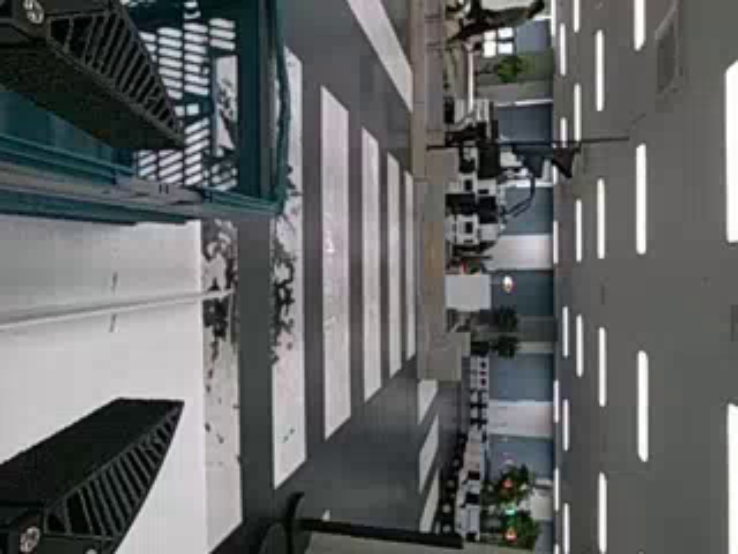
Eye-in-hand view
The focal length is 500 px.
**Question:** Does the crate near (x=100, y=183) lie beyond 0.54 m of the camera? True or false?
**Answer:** false

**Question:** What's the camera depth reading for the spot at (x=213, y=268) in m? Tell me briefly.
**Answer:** About 1.94 m from the camera.

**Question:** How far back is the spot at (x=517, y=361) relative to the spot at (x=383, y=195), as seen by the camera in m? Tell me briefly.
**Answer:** by 9.21 m

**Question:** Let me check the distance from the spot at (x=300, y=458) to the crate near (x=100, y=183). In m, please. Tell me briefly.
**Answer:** Estimated: 2.77 m.

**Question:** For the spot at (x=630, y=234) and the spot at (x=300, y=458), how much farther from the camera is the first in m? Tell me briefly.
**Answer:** Around 3.60 m deeper.

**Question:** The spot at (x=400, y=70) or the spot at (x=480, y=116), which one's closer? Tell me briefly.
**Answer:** the spot at (x=400, y=70)

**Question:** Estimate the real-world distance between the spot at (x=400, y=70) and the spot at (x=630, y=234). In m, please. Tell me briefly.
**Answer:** It's about 3.56 m.

